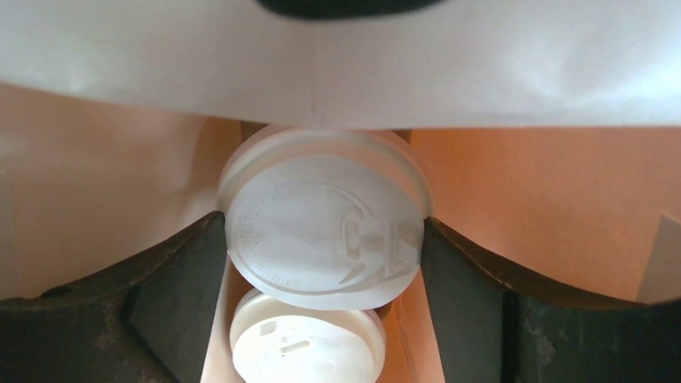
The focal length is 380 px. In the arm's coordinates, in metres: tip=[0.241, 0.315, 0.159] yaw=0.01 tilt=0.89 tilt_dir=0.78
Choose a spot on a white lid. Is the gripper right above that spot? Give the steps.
White lid: at (325, 192)
Spot straight below the gripper: (322, 223)
Error right in the image ≈ -0.007 m
Error up in the image ≈ 0.018 m
Image right, in the arm's axes = (cos(yaw), sin(yaw)) = (cos(0.01), sin(0.01)) = (1.000, 0.010)
Image up, in the arm's axes = (-sin(yaw), cos(yaw)) = (-0.010, 1.000)
Move = error right × image right + error up × image up = -0.007 × (1.000, 0.010) + 0.018 × (-0.010, 1.000) = (-0.007, 0.018) m
Goal = tip + move = (0.241, 0.315) + (-0.007, 0.018) = (0.234, 0.333) m
Distance to move = √((-0.007)² + 0.018²) = 0.019 m
Lined up (within 0.02 m)? 0.019 < 0.02, so yes
